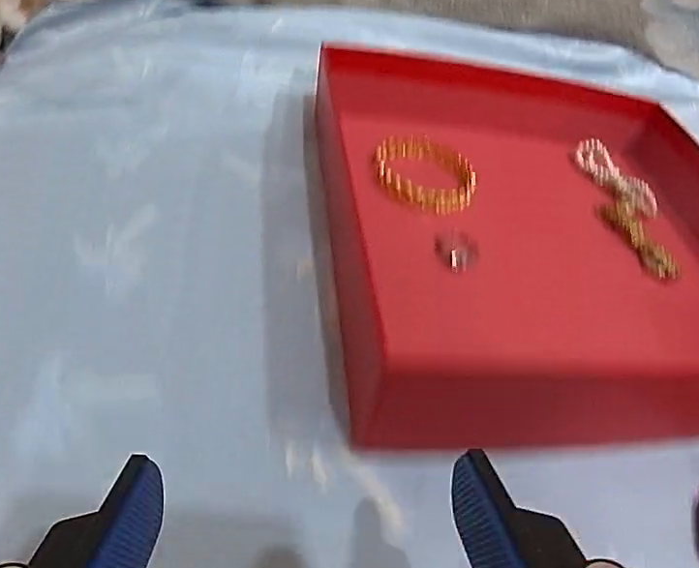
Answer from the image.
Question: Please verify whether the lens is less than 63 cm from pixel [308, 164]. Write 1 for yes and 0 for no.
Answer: 1

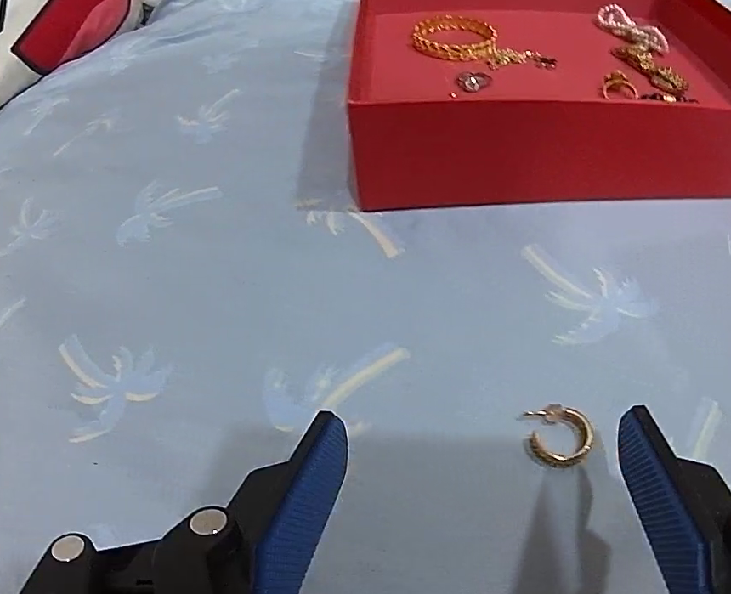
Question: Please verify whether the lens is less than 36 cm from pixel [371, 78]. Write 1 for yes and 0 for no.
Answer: 1

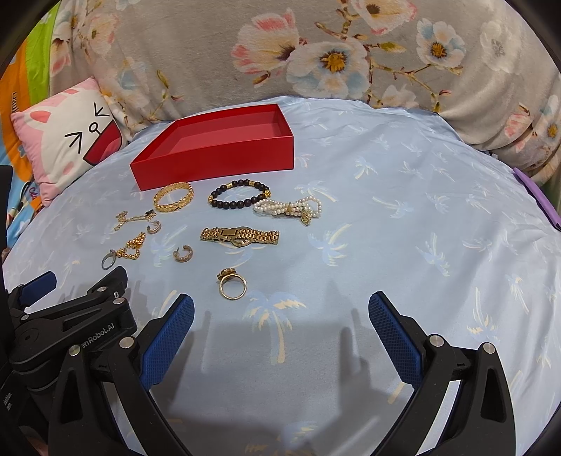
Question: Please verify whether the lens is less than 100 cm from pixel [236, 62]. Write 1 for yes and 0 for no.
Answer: 1

